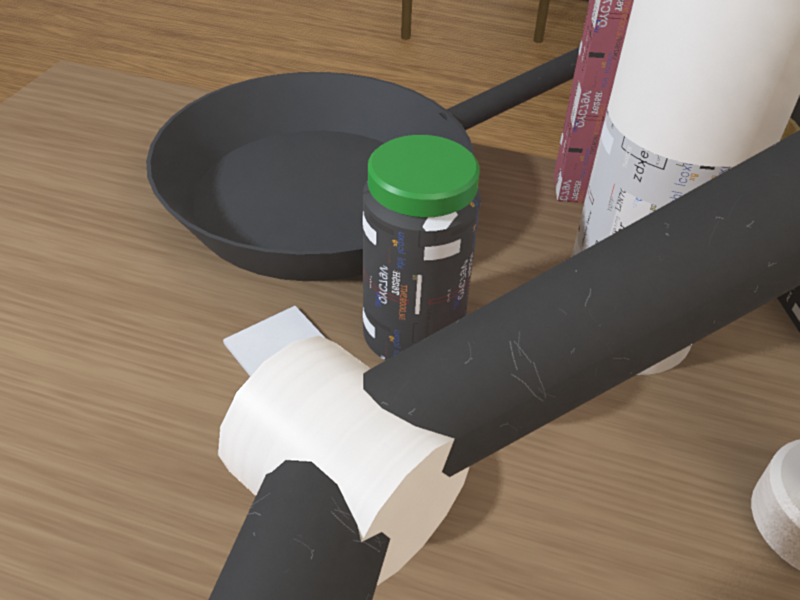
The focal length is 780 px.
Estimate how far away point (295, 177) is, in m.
0.619
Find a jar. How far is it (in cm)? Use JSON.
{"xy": [417, 239], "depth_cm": 40.6}
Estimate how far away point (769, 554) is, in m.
0.399
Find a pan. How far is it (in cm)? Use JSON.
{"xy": [304, 161], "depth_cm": 63.6}
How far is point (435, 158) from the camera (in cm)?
41.5
